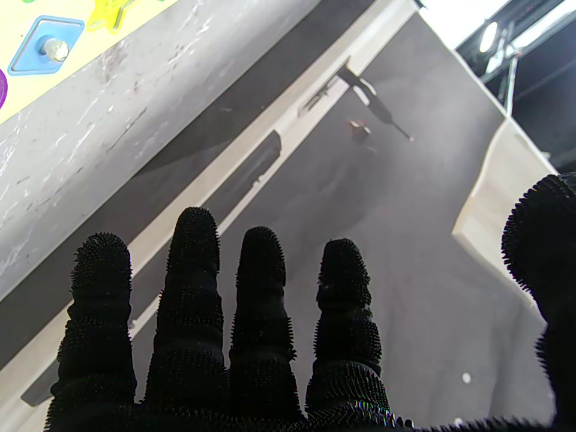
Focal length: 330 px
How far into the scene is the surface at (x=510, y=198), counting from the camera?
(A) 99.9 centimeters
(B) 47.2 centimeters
A
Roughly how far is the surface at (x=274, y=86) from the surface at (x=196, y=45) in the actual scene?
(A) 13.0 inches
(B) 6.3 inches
A
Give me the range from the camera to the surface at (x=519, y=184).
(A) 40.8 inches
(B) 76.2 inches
A
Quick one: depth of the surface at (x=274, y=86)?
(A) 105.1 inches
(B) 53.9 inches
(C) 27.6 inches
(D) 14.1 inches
C
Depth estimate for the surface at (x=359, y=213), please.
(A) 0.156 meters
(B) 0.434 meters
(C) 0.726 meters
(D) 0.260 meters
C
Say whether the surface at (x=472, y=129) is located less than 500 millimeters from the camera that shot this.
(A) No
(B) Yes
A
